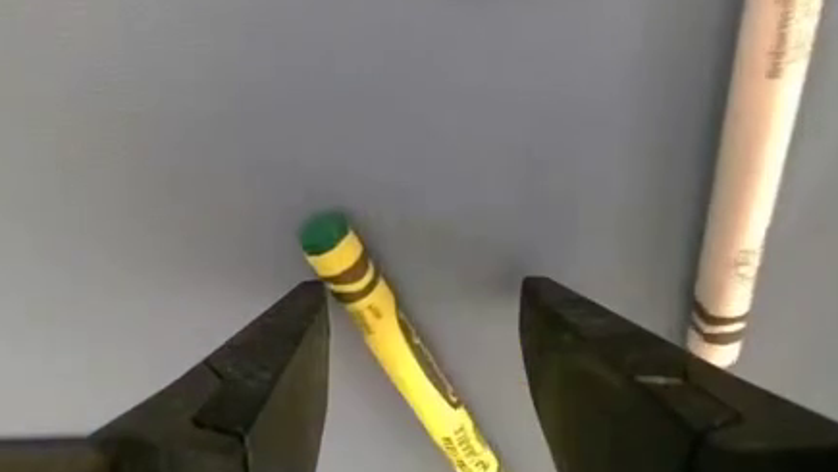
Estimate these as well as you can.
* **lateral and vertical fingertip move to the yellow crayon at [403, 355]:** left 0 cm, down 1 cm
